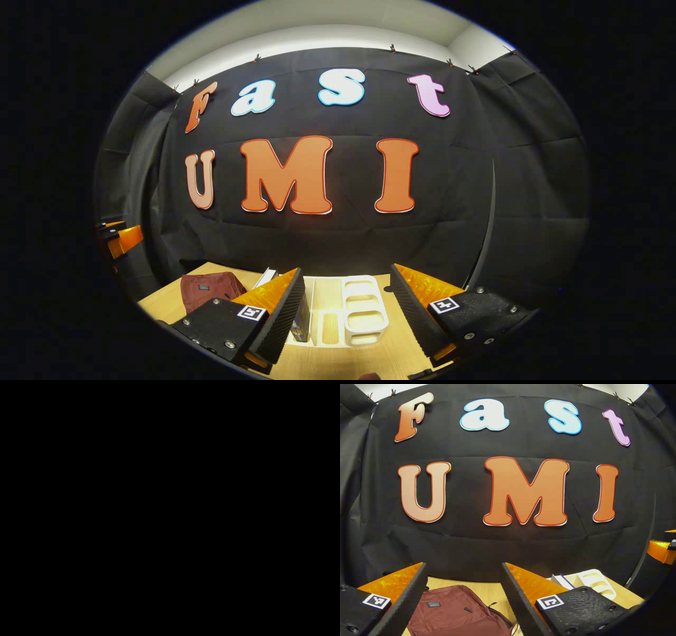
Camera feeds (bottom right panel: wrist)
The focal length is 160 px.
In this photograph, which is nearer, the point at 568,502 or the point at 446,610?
the point at 446,610

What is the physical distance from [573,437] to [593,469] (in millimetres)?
188

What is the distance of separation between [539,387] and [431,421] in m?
0.593

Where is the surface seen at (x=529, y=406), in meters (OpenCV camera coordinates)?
(0.143, -0.522, 0.553)

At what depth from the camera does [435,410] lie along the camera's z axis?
1.762 ft

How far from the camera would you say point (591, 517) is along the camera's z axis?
670 mm

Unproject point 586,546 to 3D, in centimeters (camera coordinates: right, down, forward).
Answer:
(43.3, 22.2, 72.2)

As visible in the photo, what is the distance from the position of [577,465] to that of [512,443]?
1.017 ft

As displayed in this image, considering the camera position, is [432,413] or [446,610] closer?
[446,610]

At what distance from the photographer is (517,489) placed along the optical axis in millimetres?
615

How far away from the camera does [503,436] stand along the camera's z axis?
581 mm

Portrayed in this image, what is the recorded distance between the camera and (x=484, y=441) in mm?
577

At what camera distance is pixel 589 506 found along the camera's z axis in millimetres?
658

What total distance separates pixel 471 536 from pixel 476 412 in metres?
0.641

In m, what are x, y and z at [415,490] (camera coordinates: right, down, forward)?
(-0.411, -0.094, 0.590)

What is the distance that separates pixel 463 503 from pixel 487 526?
0.151 m

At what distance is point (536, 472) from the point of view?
610mm

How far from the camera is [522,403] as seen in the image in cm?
55.0

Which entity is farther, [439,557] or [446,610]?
[439,557]

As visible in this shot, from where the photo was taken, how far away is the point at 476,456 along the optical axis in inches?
22.86

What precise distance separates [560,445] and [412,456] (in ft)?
2.252
